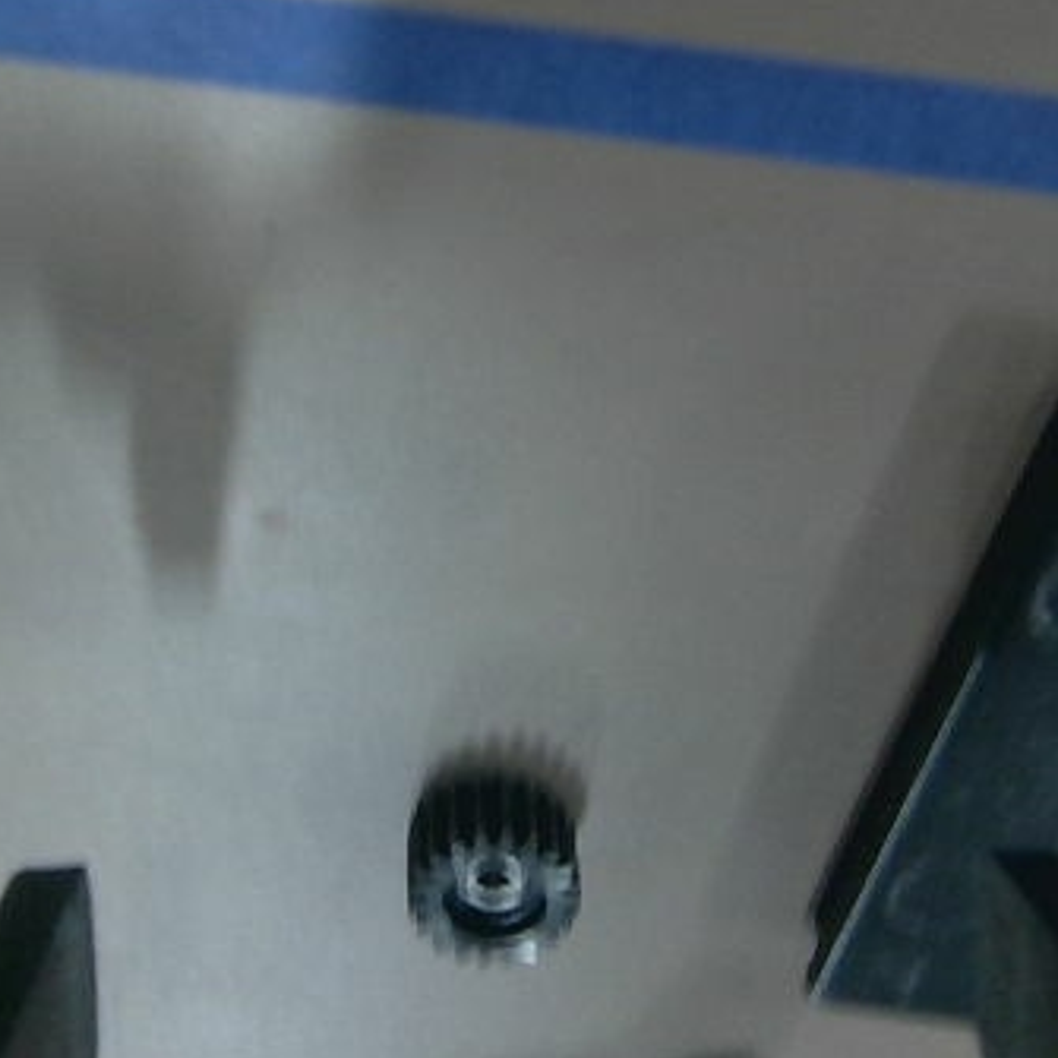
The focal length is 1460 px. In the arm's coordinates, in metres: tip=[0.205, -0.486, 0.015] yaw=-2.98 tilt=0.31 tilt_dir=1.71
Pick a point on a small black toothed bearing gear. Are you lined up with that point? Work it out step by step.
Small black toothed bearing gear: pixel (491, 876)
Going straight down, the gripper lands at: (513, 745)
Gap right in the image ≈ -0.004 m
Gap up in the image ≈ -0.016 m
Image right, in the arm's axes = (cos(yaw), sin(yaw)) = (cos(-2.98), sin(-2.98)) = (-0.987, -0.161)
Image up, in the arm's axes = (-sin(yaw), cos(yaw)) = (0.161, -0.987)
Move = gap right × image right + gap up × image up = -0.004 × (-0.987, -0.161) + (-0.016) × (0.161, -0.987) = (0.001, 0.016) m
New position = tip + move = (0.205, -0.486) + (0.001, 0.016) = (0.206, -0.470) m
Length of the move = √(0.001² + 0.016²) = 0.016 m
Lined up (within 0.02 m)? 0.016 < 0.02, so yes
